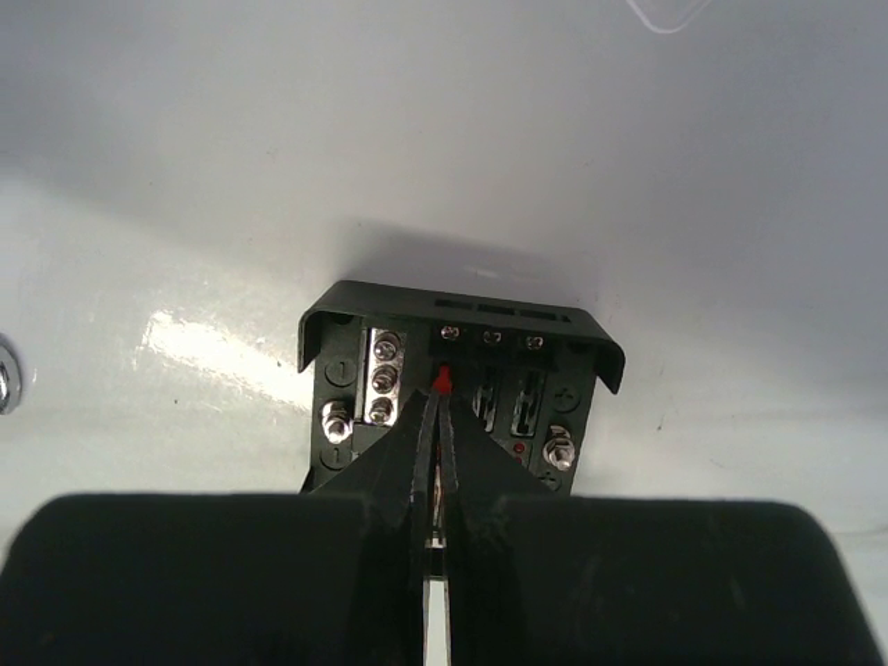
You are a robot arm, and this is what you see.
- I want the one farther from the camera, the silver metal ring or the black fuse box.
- The silver metal ring
